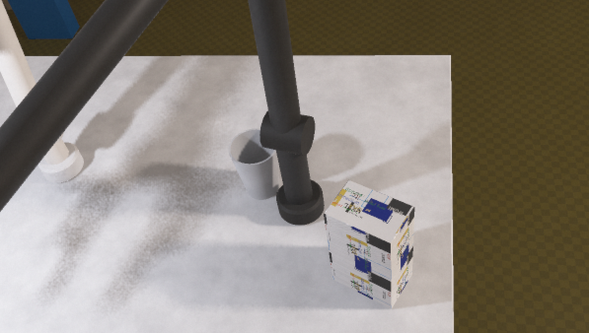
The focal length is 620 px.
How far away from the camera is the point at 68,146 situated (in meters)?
1.088

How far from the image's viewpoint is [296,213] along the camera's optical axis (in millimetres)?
933

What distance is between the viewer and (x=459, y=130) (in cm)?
216.1

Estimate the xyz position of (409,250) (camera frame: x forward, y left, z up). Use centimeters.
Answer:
(81.9, -15.1, -11.0)

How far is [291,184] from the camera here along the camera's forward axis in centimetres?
90.4

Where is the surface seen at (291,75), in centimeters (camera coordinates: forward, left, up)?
(76.1, 0.4, 11.3)

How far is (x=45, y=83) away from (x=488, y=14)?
92.93 inches

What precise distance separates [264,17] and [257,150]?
1.108 ft

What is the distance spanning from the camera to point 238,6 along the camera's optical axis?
111.60 inches

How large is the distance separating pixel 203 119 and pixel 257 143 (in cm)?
19.9

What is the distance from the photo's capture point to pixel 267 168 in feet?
3.076

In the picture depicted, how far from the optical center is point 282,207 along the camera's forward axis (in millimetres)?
942

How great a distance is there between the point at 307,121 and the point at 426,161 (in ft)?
0.908

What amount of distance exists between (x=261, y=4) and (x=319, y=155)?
41.2 centimetres

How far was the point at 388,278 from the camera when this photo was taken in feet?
2.597

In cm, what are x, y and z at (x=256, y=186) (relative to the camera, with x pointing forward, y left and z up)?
(96.7, 6.1, -3.2)

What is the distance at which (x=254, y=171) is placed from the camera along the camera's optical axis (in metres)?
0.932
